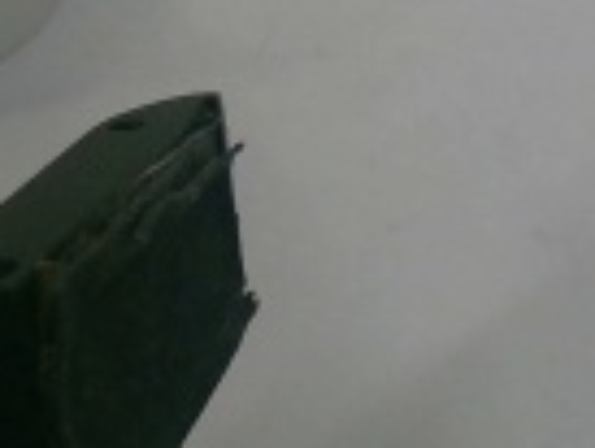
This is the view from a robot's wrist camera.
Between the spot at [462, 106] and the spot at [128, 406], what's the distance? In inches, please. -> Around 4.5 in.
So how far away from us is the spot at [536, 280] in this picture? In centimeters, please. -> 16.1 cm, roughly.
